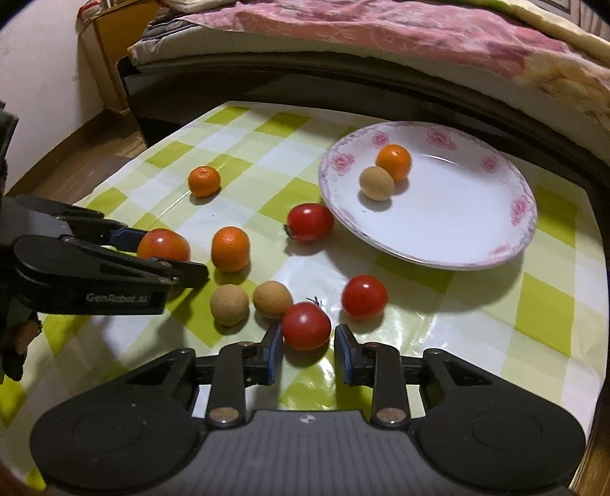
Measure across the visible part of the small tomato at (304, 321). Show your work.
Physical size: about 2.7 cm
Edges: (300, 302), (312, 351)
Size in pixels = sqrt((312 - 300)^2 + (351 - 302)^2) = 50 px
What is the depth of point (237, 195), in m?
0.269
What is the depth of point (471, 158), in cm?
23.7
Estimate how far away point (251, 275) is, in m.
0.212
